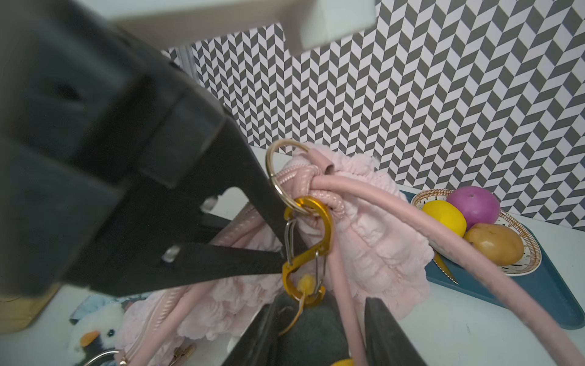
Q1. Is the gap between the fingertips and the plush penguin at (92, 339) smaller than 50 centimeters?
A1. yes

